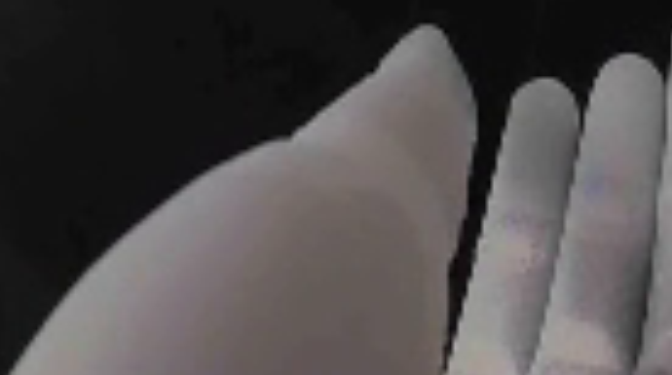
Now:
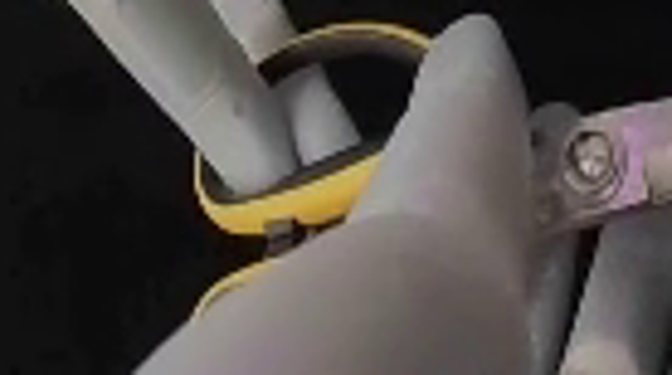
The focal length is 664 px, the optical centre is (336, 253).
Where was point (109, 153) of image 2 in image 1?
[312, 16]
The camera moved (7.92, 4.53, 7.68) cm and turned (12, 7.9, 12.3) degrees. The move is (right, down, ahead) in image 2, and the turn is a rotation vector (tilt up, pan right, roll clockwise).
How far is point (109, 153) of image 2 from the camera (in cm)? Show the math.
Same point in image 1: (312, 16)
Lens distortion: too large to triangulate
Depth by eye ≈ 65.8 cm
